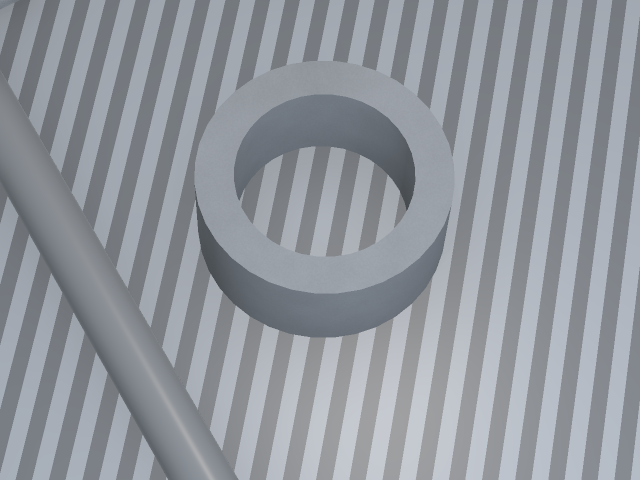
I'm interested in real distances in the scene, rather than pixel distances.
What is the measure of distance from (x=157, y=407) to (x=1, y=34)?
0.679 ft

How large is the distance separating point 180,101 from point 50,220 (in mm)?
92

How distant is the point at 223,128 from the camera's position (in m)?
0.849

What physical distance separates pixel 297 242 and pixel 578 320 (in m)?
0.127

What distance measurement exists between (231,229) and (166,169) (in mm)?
77

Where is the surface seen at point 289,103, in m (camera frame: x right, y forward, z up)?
(-0.013, 0.858, 0.058)

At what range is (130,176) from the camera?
2.927 ft

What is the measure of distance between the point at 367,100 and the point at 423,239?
6.9cm

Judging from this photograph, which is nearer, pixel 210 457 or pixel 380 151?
pixel 210 457

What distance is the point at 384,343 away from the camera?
0.862m

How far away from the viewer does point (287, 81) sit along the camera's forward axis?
2.819 ft

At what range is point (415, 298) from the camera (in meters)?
0.869

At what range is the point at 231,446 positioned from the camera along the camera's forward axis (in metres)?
0.841

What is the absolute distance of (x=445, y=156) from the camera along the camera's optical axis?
0.846m

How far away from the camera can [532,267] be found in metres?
0.878

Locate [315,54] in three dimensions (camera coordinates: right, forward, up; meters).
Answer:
(-0.002, 0.920, 0.085)

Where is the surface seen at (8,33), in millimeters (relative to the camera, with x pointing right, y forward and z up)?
(-143, 921, 95)

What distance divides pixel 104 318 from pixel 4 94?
0.117m

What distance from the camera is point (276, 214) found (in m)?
0.886

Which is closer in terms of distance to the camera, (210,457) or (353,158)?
(210,457)
